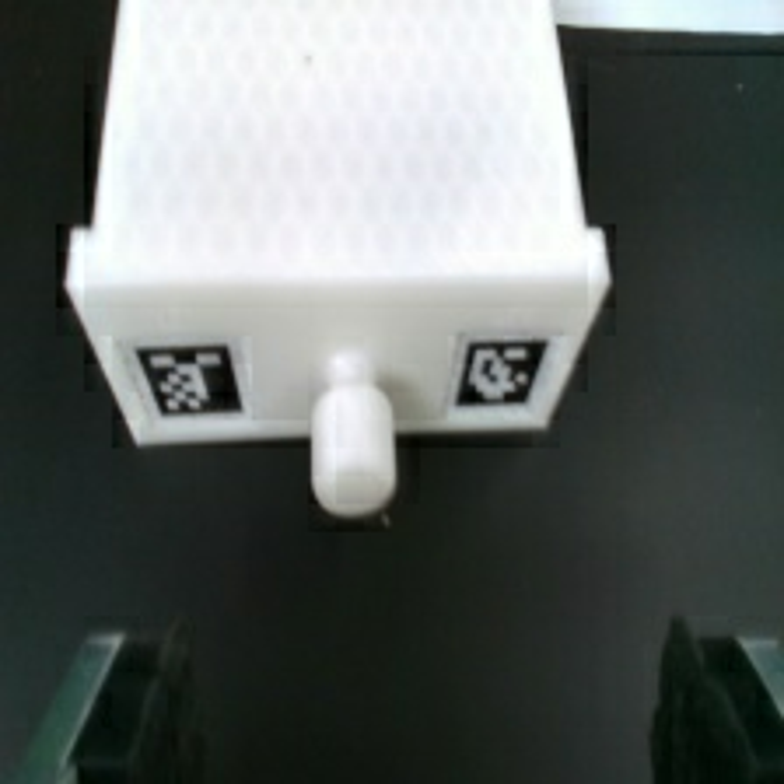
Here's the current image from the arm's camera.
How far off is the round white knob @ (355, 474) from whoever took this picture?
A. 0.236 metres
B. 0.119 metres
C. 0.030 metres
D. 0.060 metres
B
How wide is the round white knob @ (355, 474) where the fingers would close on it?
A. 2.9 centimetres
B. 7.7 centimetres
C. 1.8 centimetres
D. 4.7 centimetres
C
